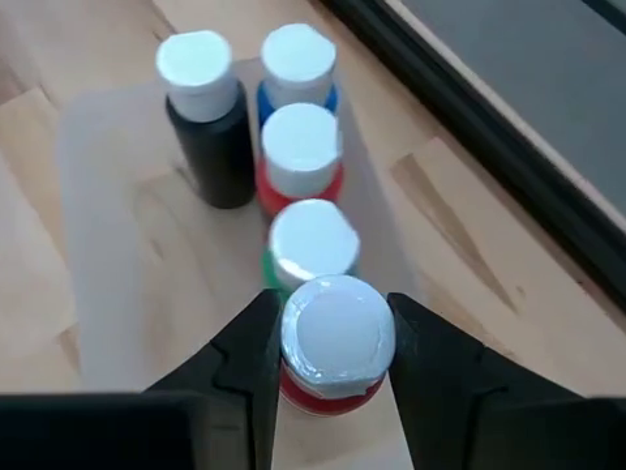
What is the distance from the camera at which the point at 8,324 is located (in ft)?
0.688

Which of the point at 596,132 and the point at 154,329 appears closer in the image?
the point at 154,329

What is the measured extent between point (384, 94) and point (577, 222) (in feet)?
0.439

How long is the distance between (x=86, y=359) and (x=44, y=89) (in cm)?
17.3

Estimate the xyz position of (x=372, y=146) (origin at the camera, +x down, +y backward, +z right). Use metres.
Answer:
(-0.054, -0.260, 0.036)

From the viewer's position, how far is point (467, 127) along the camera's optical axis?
25.1 centimetres

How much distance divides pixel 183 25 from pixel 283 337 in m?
0.266

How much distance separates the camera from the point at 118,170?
244 mm

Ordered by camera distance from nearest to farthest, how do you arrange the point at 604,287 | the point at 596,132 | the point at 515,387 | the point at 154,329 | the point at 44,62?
the point at 515,387 → the point at 154,329 → the point at 604,287 → the point at 44,62 → the point at 596,132

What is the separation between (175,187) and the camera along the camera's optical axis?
0.795ft

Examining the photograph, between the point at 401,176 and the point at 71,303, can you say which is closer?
the point at 71,303

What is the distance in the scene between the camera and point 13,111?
0.829 ft

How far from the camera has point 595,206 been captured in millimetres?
232

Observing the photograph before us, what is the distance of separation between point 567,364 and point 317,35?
0.203 meters

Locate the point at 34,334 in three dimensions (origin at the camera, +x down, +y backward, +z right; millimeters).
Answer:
(51, -209, -143)

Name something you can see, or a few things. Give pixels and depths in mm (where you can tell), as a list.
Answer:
- clear tray (114,263)
- white cap (334,330): 92 mm
- green bottle (311,248): 112 mm

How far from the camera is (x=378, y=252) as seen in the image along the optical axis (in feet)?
0.777

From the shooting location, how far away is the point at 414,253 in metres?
0.238
